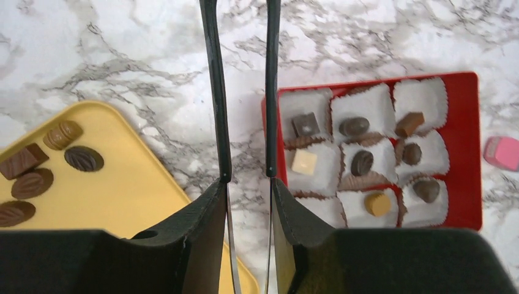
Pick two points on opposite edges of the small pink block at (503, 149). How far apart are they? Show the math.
Real size ≈ 4.7 cm
Edges: (499, 167), (506, 136)
Size in the image = √((506 - 499)² + (167 - 136)²) = 32 px
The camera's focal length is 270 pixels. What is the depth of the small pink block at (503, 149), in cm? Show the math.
Depth = focal length · real size / size in the image = 270 · 4.7 / 32 = 39.7 cm
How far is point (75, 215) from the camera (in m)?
0.28
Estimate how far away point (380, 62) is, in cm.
34.6
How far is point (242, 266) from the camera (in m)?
0.32
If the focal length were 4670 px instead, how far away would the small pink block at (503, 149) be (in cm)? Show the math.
Depth = focal length · real size / size in the image = 4670 · 4.7 / 32 = 685.9 cm
